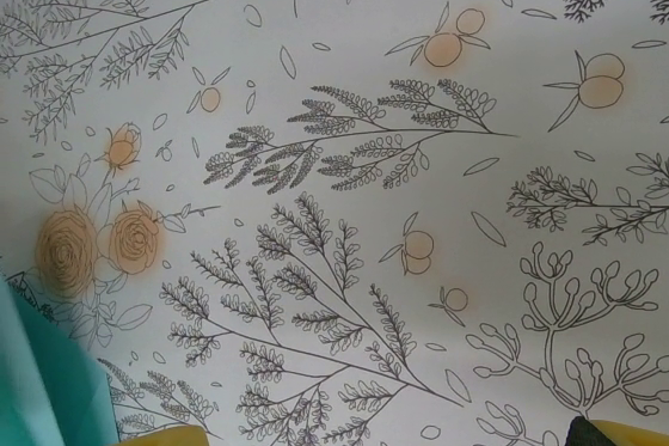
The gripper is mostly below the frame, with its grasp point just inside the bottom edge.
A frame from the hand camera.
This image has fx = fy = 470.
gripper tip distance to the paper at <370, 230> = 7 centimeters
